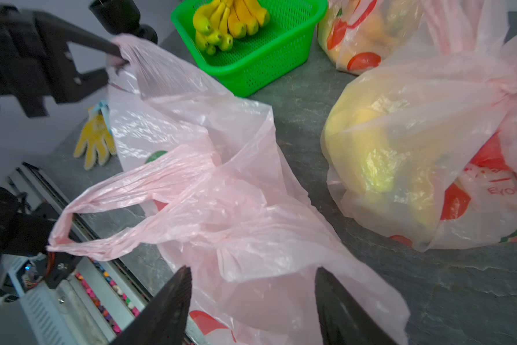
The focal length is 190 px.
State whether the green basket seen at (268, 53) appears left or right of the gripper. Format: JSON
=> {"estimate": "right"}
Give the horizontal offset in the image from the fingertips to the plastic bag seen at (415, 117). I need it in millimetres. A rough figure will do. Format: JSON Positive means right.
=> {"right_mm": 149}
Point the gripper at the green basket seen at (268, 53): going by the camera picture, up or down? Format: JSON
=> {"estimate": "up"}
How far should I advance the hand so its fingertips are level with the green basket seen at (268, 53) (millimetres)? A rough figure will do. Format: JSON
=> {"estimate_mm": 339}
